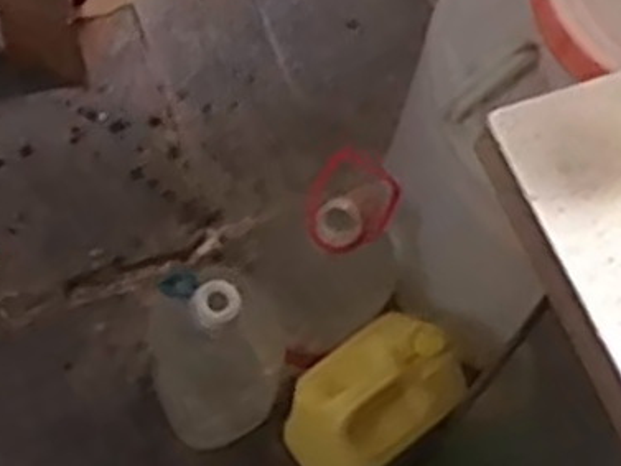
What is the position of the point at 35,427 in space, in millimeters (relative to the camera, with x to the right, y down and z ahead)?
(-354, 250, 1419)

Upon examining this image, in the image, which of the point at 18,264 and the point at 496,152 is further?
the point at 18,264

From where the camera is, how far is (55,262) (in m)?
1.515

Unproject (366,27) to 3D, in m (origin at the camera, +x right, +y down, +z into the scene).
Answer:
(0.089, -0.328, 1.764)

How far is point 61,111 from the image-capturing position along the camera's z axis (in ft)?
5.304

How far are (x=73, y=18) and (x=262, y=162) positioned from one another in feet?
1.117

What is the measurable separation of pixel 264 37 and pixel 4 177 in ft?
1.456

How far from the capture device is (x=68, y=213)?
5.122ft

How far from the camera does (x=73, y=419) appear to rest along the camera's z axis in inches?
56.19

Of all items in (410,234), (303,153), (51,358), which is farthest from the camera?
(303,153)

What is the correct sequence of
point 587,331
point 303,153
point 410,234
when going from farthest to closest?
point 303,153, point 410,234, point 587,331

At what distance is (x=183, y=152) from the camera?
63.63 inches

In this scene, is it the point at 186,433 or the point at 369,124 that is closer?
the point at 186,433

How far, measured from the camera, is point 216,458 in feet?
4.678

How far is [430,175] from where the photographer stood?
49.51 inches

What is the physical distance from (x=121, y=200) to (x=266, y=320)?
13.76 inches

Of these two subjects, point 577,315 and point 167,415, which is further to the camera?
point 167,415

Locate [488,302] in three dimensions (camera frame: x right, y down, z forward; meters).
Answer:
(0.200, 0.077, 1.286)

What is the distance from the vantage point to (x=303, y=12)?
5.823 feet

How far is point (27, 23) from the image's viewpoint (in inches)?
60.62

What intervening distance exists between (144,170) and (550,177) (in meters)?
0.906

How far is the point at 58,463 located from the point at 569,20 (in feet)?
2.762

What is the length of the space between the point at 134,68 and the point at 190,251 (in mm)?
307
